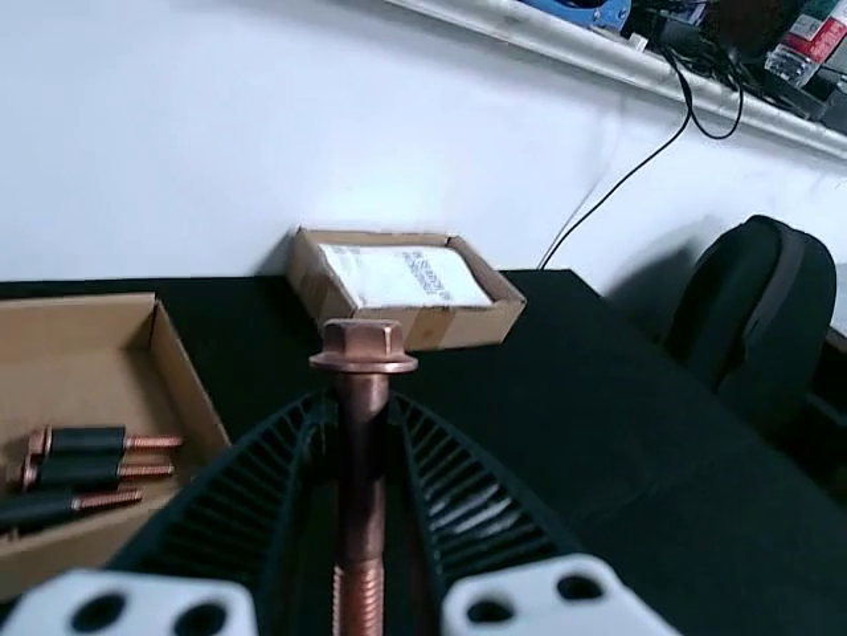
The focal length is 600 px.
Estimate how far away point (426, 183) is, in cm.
52.6
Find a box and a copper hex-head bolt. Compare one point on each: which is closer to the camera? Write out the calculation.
Box: pixel (430, 327), depth ≈ 48.1 cm
Copper hex-head bolt: pixel (363, 351), depth ≈ 12.1 cm
Compare the depths: 12.1 < 48.1
Closer: copper hex-head bolt
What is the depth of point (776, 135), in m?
0.875
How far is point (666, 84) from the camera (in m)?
0.600
